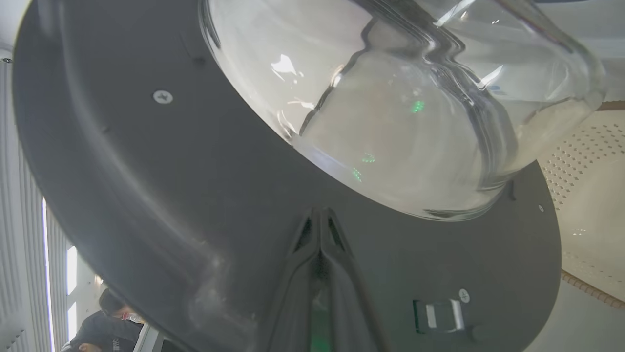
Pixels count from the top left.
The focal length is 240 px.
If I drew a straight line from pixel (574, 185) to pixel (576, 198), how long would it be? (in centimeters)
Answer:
They're about 2.4 centimeters apart.
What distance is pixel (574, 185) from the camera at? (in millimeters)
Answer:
368 millimeters.
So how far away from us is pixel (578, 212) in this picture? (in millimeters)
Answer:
366 millimeters or so.
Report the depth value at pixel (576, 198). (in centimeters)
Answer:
Its depth is about 37.2 centimeters.
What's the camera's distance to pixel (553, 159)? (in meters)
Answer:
About 0.356 meters from the camera.
